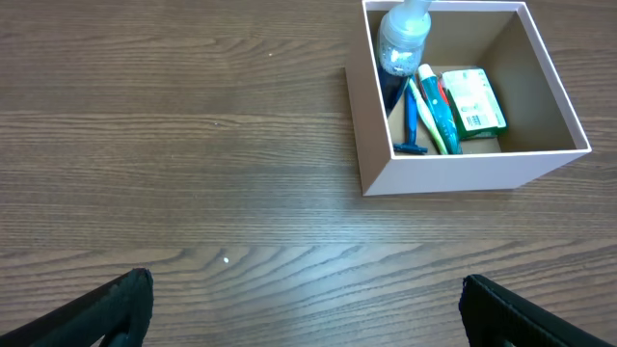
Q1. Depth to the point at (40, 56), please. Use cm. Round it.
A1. 39 cm

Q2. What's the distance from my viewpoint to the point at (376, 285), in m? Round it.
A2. 0.32 m

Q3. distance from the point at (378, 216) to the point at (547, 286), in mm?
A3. 191 mm

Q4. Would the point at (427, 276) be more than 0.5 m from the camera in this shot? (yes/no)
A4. no

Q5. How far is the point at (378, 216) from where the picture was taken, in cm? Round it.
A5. 34 cm

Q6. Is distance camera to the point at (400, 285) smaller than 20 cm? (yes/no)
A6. no

